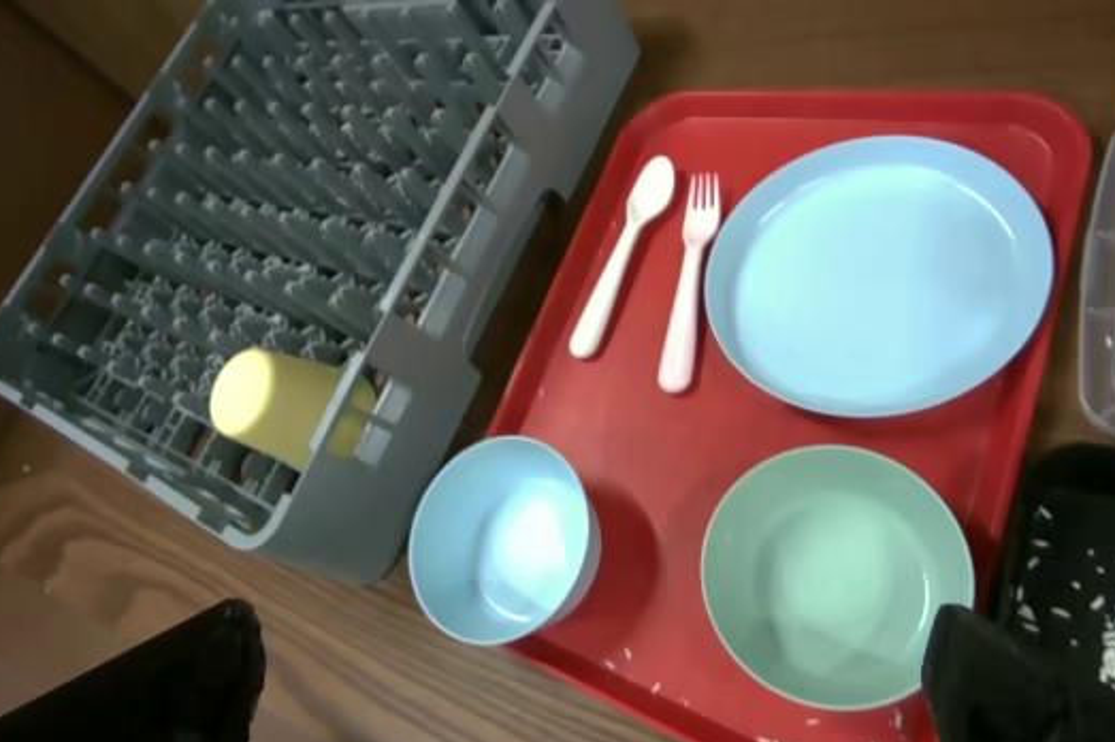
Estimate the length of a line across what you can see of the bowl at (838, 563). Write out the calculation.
Real span ≈ 12.0 cm
Opposite edges: (763, 685), (900, 466)
Span in pixels = √((900 - 763)² + (685 - 466)²) = 258 px
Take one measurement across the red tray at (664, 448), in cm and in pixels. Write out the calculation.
Real span ≈ 29.8 cm
Opposite edges: (527, 342), (1018, 463)
Span in pixels = √((1018 - 527)² + (463 - 342)²) = 506 px
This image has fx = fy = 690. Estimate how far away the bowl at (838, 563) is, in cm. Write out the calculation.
Distance = focal length × real span / span in pixels = 690 × 12.0 / 258 = 32.1 cm
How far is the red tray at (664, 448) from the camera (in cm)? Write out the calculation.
Distance = focal length × real span / span in pixels = 690 × 29.8 / 506 = 40.6 cm
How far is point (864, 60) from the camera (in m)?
0.48
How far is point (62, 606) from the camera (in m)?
0.60
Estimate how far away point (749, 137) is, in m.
0.49
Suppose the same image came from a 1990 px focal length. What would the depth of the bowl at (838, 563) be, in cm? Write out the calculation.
Distance = focal length × real span / span in pixels = 1990 × 12.0 / 258 = 92.6 cm
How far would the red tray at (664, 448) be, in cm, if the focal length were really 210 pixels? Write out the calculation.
Distance = focal length × real span / span in pixels = 210 × 29.8 / 506 = 12.4 cm
